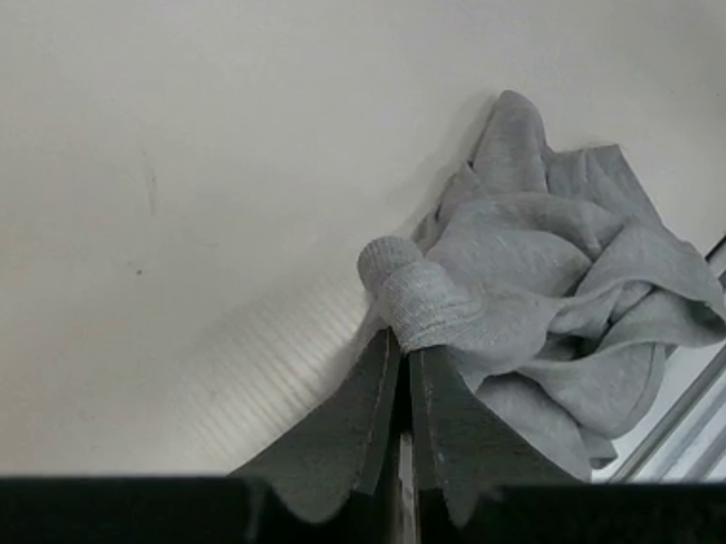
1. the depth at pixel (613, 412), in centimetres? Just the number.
35
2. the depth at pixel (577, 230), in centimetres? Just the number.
37
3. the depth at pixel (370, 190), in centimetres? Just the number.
42
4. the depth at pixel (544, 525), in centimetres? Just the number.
3
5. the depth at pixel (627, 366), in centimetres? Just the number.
35
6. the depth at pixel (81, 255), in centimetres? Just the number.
38
